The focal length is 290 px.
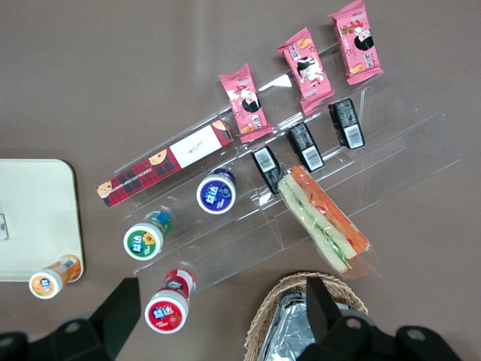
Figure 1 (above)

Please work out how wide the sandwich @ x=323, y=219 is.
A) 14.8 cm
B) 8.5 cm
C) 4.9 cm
C)
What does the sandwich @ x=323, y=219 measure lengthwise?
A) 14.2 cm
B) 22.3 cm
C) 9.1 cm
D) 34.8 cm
A)
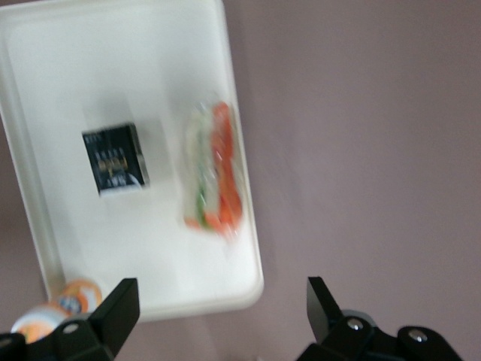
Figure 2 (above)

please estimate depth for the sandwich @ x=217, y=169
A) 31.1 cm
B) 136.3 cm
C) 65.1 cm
A)
